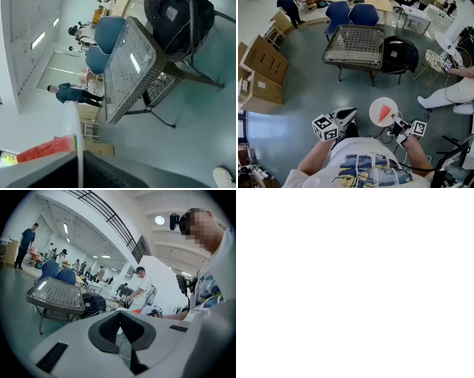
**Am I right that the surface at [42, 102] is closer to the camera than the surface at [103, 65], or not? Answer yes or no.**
no

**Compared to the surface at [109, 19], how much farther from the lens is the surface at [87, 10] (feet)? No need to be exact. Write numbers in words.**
fourteen feet

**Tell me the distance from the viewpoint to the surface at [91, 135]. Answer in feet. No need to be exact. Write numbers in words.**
ten feet

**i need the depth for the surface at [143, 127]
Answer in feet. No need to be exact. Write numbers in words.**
five feet

